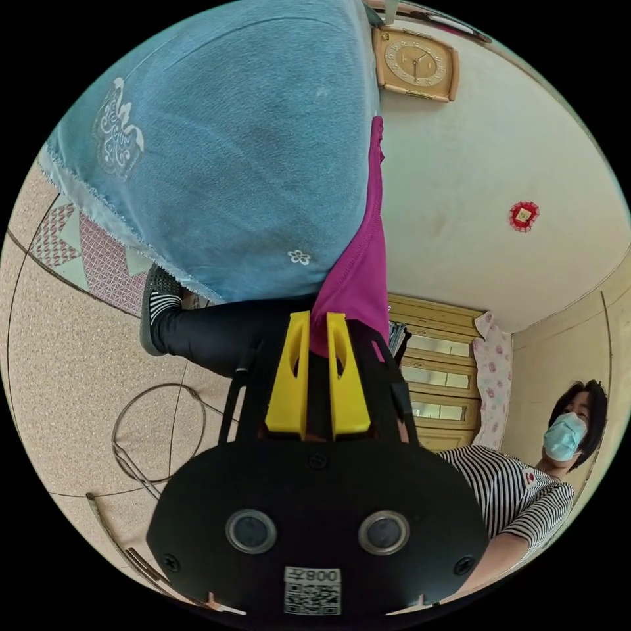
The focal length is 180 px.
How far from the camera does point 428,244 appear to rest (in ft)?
4.717

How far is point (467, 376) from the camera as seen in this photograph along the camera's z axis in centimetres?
192.0

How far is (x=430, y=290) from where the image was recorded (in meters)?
2.132

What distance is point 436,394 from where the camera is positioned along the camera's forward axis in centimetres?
195.4

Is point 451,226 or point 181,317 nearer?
point 181,317

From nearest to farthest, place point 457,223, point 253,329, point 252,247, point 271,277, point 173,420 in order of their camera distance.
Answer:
point 252,247 < point 271,277 < point 253,329 < point 173,420 < point 457,223

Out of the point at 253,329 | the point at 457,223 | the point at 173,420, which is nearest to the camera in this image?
the point at 253,329

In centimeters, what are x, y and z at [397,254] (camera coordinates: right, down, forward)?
(80.3, -67.2, 170.1)

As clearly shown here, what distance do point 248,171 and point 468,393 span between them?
2.885m

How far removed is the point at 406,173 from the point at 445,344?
2.114 metres

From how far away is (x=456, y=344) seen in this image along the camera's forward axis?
2093 millimetres

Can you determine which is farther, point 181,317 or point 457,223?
point 457,223

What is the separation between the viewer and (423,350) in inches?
85.46

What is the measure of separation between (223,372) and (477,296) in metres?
2.800

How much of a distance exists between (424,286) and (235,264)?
2379 mm

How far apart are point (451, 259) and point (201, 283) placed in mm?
2038

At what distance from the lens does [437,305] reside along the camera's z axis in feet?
7.482

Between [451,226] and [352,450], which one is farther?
[451,226]

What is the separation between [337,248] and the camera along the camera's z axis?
0.188 meters

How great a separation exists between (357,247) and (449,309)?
2.738 meters

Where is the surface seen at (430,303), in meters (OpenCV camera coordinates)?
(1.579, -0.238, 2.313)

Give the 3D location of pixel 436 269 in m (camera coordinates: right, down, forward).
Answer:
(1.294, -0.564, 1.721)

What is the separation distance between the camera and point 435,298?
2268 mm
